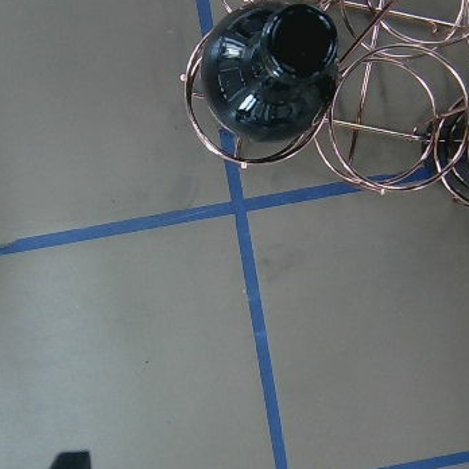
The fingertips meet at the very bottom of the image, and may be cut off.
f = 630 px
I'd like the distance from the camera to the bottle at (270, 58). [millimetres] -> 226
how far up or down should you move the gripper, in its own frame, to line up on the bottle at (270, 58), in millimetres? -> up 112
